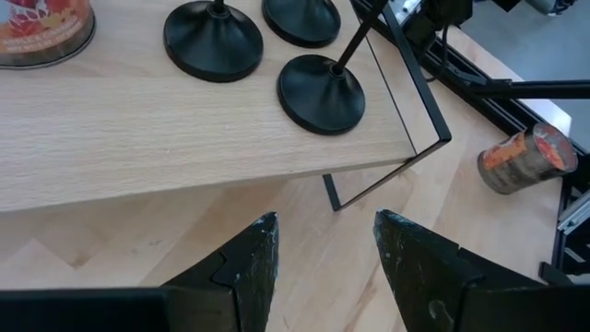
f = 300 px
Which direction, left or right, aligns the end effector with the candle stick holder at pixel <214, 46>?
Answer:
Left.
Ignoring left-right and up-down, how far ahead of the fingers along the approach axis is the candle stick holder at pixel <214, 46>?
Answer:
11.9 centimeters.
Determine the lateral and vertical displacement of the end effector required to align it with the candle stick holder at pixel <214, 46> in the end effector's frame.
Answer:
Left: 6.7 centimeters / up: 6.5 centimeters.
